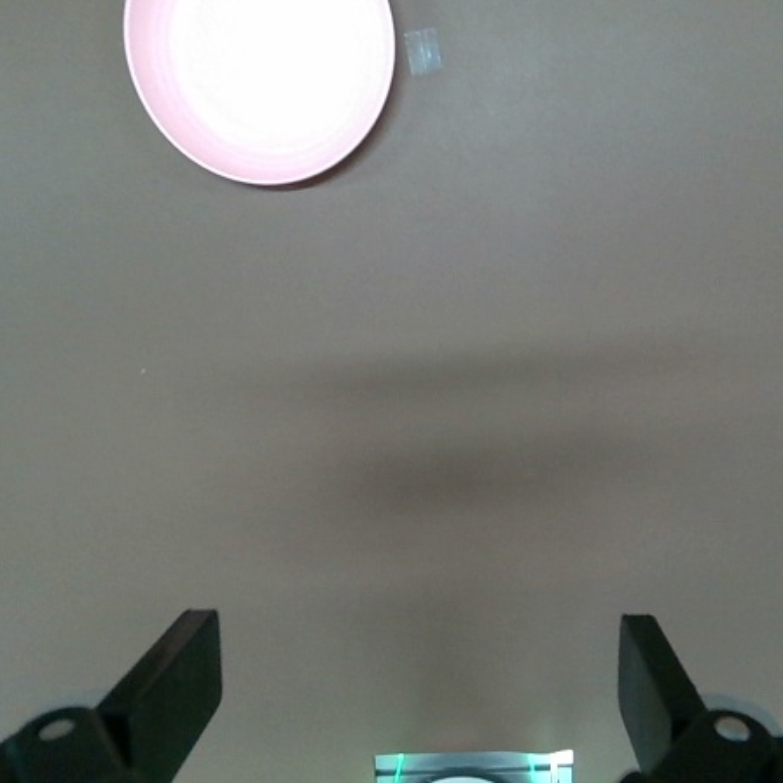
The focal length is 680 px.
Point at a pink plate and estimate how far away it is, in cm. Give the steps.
Location: (261, 58)
Opposite edges: (128, 65), (394, 65)
Span in the image = 394 - 128 = 266 px
Real span ≈ 19.7 cm
Distance from the camera = focal length × real span / span in the image = 680 × 19.7 / 266 = 50.4 cm
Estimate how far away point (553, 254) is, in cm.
54.4
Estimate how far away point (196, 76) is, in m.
0.51
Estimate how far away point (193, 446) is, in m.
0.59
